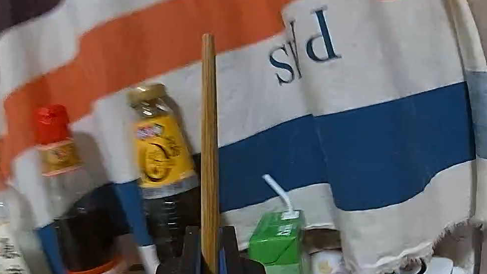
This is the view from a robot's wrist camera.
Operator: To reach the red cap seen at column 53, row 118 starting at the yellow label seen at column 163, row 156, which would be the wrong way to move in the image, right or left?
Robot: Right
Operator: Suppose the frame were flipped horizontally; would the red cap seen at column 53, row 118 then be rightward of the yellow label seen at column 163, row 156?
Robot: Yes
